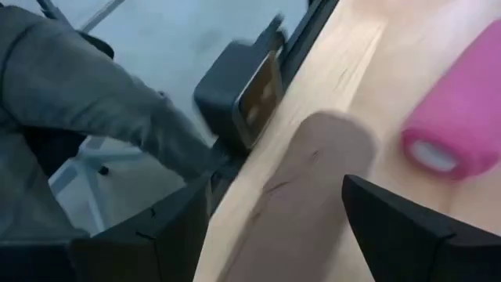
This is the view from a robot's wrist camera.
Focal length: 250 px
Is the separation between the dark box @ (x=243, y=93) and the tool tip below 3 cm?
1. Yes 2. No
2
Tell me which way, left or right, the TCP should go for the brown block @ (x=301, y=188).
1. left 2. right
2
Tell me whether the hand should shift up or down, as the wrist camera sees it, to point at the brown block @ (x=301, y=188).
1. up 2. down
2
